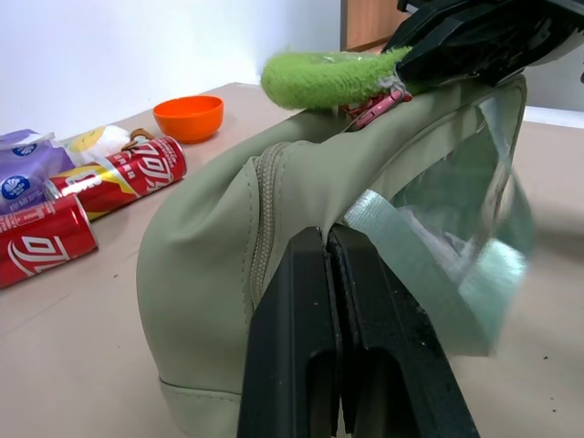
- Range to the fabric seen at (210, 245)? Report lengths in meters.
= 0.120
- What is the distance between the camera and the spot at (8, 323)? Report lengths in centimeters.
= 27.0
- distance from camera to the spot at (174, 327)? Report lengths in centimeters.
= 12.7
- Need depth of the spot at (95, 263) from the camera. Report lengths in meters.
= 0.327
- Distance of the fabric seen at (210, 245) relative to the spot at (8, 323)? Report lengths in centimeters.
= 25.1
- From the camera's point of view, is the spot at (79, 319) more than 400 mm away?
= no
